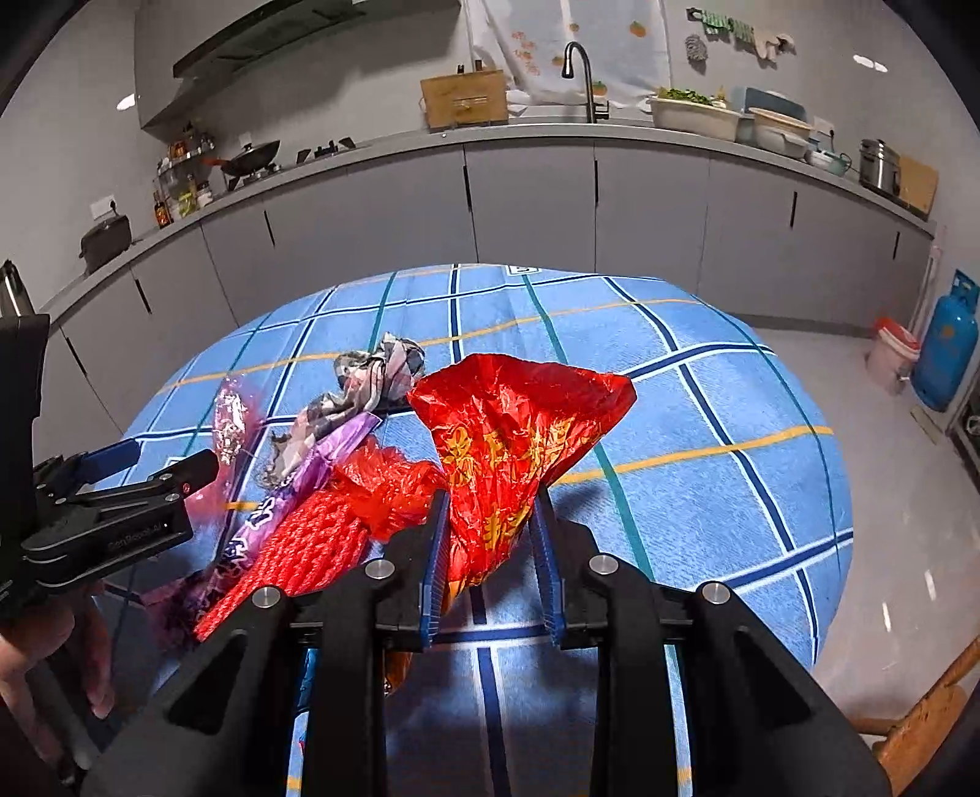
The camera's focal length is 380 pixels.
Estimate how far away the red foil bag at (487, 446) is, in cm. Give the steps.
Physical size ≈ 5.0 cm
Edge pixels: (415, 386), (537, 487)
Size in pixels = √((537 − 415)² + (487 − 386)²) = 158 px
Distance = focal length × physical size ÷ size in pixels = 380 × 5.0 ÷ 158 = 12.0 cm
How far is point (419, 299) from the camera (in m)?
0.38
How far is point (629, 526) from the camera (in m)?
0.17
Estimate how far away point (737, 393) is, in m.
0.21
